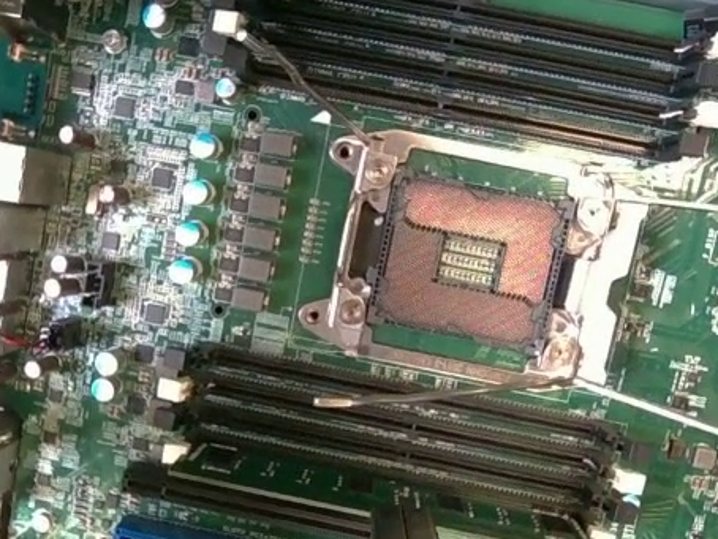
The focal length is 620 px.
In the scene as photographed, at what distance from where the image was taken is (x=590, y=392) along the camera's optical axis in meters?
0.21

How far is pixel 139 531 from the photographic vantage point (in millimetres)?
210

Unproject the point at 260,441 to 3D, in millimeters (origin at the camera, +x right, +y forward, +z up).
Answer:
(-34, 211, -59)

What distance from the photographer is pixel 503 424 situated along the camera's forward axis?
0.21 metres

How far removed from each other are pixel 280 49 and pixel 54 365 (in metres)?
0.13

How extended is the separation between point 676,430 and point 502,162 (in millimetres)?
108

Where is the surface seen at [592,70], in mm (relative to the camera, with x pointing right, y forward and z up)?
(74, 200, 63)

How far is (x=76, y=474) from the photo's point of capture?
219mm

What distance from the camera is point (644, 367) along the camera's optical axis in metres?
0.21

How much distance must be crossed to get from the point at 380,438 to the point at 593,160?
11.7 centimetres

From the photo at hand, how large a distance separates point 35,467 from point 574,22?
0.785 ft

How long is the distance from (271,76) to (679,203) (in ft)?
0.46

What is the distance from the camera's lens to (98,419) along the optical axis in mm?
217

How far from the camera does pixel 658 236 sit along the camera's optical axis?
0.21 meters

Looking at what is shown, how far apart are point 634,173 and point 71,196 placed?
189mm

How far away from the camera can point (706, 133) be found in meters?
0.18

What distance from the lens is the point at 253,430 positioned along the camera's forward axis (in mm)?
211

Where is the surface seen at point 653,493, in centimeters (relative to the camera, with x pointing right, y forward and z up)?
(10.1, 21.1, -7.7)
